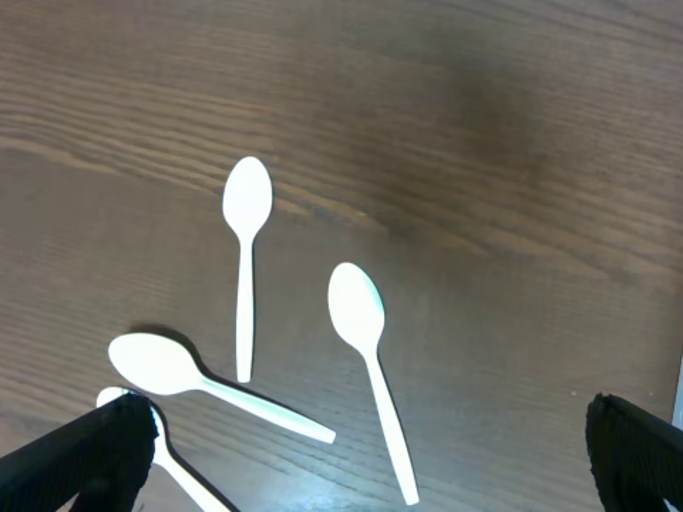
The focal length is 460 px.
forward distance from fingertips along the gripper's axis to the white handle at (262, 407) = 7in
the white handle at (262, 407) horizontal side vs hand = left
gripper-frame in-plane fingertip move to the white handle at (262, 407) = left: 3in and down: 6in
